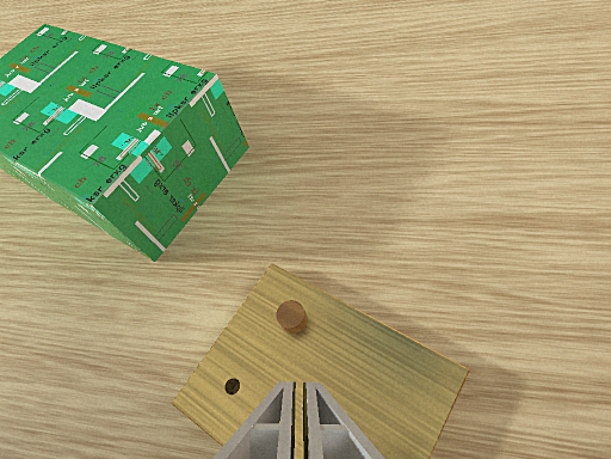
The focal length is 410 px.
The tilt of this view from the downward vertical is 33 deg.
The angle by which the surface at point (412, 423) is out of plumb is 90 deg.
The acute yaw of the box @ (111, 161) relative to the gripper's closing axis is 32 deg.
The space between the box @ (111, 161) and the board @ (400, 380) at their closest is 2.2 in.
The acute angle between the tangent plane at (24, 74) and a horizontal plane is 0 deg.
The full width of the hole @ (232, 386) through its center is 0.2 in.
